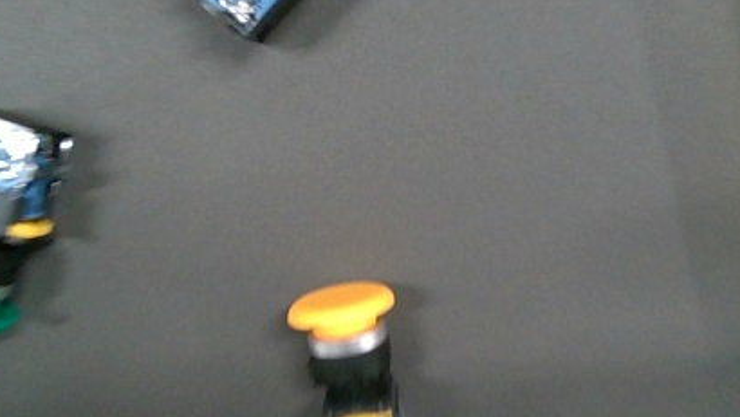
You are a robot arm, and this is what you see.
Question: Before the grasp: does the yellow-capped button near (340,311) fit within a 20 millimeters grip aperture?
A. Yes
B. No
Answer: B

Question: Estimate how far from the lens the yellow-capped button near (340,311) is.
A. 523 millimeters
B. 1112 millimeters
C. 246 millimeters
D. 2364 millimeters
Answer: C

